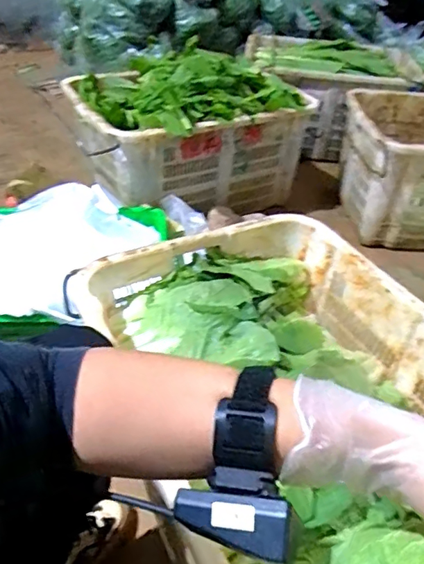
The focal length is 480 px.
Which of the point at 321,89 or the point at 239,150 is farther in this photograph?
the point at 321,89

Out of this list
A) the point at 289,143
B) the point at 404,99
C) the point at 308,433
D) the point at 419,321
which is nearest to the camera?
the point at 308,433

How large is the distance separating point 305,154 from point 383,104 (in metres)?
0.364

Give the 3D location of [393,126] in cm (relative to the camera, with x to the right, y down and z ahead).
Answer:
(65.5, -56.2, 171.9)

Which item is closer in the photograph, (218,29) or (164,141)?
(164,141)

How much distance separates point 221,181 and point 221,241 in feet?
1.970

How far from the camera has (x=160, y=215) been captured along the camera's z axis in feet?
4.246

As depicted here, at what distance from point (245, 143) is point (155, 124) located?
27.5 cm

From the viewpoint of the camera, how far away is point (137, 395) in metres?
0.293

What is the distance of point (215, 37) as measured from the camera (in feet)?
8.556

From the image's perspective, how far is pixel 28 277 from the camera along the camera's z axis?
118.1 centimetres

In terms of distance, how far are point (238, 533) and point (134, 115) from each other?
120.4cm

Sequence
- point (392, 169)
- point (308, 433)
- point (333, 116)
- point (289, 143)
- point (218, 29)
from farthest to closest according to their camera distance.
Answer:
point (218, 29) > point (333, 116) > point (289, 143) > point (392, 169) > point (308, 433)

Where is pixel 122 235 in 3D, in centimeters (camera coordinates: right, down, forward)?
(-21.9, -11.4, 118.9)

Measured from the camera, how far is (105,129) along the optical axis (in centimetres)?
127.4

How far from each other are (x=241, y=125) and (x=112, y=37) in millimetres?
1373

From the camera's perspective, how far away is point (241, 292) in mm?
792

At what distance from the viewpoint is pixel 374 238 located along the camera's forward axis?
1501 mm

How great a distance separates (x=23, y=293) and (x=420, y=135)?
4.828 feet

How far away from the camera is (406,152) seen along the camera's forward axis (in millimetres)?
1286

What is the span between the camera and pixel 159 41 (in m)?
2.365

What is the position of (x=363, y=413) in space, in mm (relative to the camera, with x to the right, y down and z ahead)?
(81, 70, 258)
